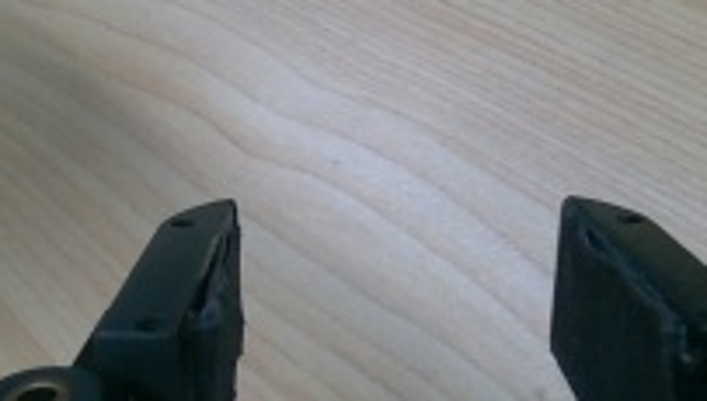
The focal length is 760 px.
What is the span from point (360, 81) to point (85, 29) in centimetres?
9.0

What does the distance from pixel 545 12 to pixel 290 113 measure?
7.6 centimetres

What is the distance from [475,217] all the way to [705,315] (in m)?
0.110

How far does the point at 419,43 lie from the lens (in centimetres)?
21.0

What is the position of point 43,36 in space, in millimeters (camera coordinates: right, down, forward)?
(-96, -51, 232)

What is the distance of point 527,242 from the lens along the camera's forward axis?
6.90 inches

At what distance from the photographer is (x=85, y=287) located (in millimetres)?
183

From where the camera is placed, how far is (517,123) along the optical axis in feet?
0.632

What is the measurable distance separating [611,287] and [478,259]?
9.0cm

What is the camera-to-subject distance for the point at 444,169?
189 millimetres

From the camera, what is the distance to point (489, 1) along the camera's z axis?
21.5 cm

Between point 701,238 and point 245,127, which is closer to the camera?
point 701,238

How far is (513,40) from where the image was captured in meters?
0.207

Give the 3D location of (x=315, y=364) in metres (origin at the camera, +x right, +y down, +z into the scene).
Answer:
(-0.009, 0.036, 0.167)

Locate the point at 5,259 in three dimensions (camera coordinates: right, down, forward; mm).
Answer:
(-89, 15, 191)

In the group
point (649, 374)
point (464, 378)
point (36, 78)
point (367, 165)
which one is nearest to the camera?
point (649, 374)

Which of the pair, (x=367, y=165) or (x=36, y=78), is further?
(x=36, y=78)

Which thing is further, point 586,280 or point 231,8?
point 231,8

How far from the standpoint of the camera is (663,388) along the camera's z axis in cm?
7.3

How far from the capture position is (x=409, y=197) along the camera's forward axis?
0.186 meters

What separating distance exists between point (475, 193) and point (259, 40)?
81 millimetres

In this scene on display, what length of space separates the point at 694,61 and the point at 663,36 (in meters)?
0.011

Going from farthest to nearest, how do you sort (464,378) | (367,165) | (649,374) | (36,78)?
(36,78) > (367,165) > (464,378) > (649,374)
